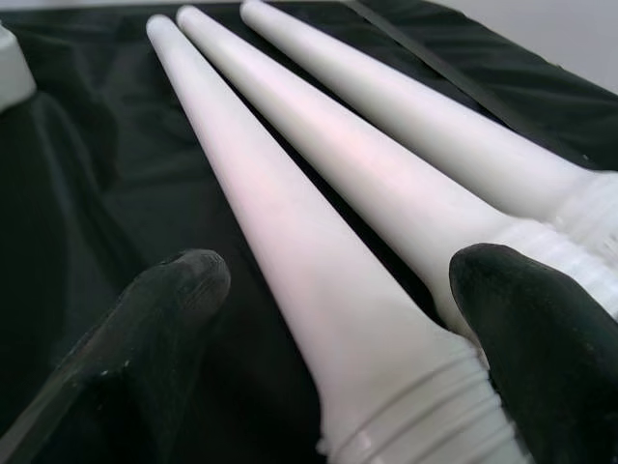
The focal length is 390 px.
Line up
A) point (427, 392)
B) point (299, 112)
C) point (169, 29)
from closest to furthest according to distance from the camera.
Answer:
point (427, 392) → point (299, 112) → point (169, 29)

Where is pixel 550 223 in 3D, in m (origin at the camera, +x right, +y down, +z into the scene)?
(0.082, -0.001, 0.131)

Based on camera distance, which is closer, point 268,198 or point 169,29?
point 268,198

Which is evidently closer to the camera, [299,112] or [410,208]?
[410,208]

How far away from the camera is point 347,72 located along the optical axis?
0.240 meters

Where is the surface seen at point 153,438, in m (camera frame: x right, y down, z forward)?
(-0.025, 0.034, 0.063)

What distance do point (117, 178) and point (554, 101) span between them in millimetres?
289

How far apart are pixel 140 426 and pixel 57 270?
4.71 inches

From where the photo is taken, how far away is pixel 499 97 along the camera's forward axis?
278mm

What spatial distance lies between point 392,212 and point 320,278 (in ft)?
0.145

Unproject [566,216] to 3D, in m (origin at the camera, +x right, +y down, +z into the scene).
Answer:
(0.086, -0.004, 0.130)

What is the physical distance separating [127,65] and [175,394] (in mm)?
307

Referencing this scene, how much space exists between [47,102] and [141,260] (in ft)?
0.558

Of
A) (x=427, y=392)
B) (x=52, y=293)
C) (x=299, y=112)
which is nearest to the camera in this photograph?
(x=427, y=392)

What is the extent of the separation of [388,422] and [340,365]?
0.022 metres

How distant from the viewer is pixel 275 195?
0.156m

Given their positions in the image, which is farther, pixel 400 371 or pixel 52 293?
pixel 52 293

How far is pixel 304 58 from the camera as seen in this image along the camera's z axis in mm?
280

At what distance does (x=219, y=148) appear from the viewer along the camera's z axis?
0.186 m

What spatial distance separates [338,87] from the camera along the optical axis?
24.6 cm

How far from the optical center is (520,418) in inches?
3.00

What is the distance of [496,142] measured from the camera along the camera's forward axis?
16.5 cm

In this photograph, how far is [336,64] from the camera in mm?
249
